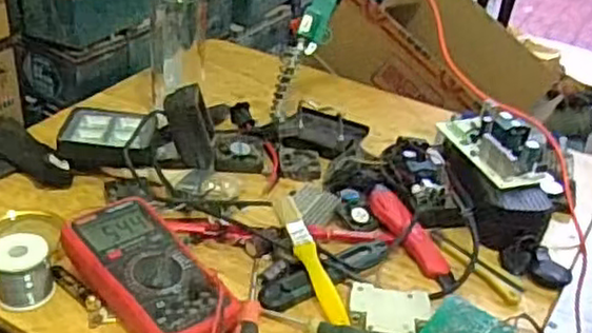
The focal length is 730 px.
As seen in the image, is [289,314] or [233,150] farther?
[233,150]

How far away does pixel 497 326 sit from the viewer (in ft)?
2.18

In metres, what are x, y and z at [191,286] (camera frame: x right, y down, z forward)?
(-0.094, 0.107, 0.651)

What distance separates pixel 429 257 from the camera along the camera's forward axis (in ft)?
2.50

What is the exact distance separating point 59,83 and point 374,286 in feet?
1.88

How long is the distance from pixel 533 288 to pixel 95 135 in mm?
518

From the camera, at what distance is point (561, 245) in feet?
2.73

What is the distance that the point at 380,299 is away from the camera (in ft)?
2.27

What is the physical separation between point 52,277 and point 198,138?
0.24m

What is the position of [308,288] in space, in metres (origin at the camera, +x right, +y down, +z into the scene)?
(0.011, 0.117, 0.697)

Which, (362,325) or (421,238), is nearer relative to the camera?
(362,325)

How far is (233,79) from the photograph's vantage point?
3.628ft

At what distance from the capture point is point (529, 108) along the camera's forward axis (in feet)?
4.54

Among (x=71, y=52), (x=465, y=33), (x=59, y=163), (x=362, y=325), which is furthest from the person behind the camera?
(x=465, y=33)

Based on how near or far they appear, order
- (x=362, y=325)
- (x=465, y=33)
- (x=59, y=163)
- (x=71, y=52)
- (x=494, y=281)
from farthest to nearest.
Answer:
(x=465, y=33) → (x=71, y=52) → (x=59, y=163) → (x=494, y=281) → (x=362, y=325)

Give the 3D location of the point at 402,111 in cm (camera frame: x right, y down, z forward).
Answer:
(15.2, -7.8, 105.1)

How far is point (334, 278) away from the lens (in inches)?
28.44

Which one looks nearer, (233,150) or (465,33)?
(233,150)

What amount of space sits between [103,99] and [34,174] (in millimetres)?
209

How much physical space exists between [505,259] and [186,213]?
0.34 meters

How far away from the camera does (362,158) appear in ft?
2.81

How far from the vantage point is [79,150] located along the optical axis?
84.1 centimetres

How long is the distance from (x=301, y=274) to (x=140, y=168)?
243mm
